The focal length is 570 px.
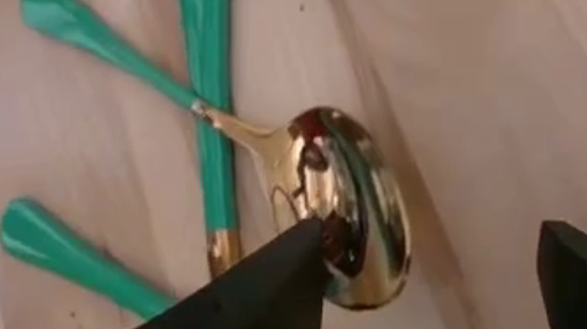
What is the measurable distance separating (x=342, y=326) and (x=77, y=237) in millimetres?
115

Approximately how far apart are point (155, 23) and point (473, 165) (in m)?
0.126

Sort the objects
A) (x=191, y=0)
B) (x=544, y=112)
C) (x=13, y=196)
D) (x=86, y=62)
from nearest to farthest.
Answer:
(x=544, y=112)
(x=191, y=0)
(x=86, y=62)
(x=13, y=196)

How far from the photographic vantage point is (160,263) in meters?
0.195

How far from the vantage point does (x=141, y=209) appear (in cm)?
20.2

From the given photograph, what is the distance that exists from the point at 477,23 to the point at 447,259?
0.190 feet

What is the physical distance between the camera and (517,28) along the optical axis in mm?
125

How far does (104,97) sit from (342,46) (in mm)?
103

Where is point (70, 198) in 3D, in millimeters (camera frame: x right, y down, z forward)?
(-81, 12, 227)

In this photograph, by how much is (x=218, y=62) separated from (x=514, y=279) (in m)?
0.109

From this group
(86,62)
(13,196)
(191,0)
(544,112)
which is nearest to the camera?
(544,112)

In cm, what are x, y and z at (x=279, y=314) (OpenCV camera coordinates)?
(-0.1, 1.9, 7.3)

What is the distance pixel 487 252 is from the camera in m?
0.128

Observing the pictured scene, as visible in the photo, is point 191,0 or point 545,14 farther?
point 191,0

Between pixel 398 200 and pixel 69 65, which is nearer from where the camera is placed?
pixel 398 200

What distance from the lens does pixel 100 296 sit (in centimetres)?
21.3

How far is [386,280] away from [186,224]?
0.085m

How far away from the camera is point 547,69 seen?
0.121m

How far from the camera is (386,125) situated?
14.6 centimetres

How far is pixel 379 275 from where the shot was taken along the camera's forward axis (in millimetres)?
121

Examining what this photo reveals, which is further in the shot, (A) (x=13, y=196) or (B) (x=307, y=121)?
(A) (x=13, y=196)

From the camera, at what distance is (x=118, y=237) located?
20.9 centimetres

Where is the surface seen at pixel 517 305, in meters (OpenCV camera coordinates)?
(0.051, 0.032, 0.123)
